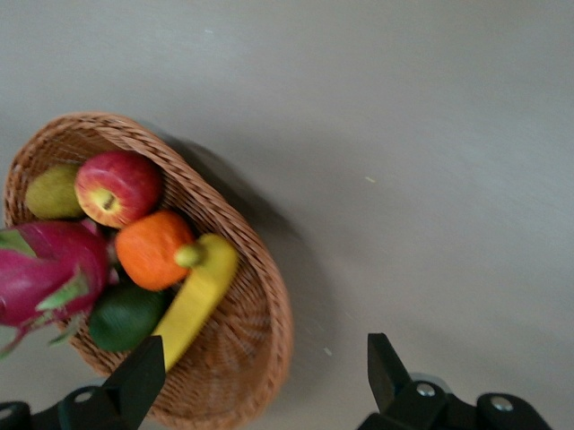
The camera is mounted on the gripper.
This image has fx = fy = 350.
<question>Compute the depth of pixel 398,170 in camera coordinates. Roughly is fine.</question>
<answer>Somewhere near 30 cm.</answer>
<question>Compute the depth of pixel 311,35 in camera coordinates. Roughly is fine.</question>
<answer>Somewhere near 30 cm.</answer>
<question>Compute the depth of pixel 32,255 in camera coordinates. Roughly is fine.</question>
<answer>Somewhere near 29 cm.</answer>
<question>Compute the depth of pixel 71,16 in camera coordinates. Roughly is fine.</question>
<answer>Somewhere near 37 cm.</answer>
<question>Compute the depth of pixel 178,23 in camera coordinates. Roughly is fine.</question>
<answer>Somewhere near 34 cm.</answer>
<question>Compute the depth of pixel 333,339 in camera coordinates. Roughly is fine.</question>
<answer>Somewhere near 35 cm.</answer>
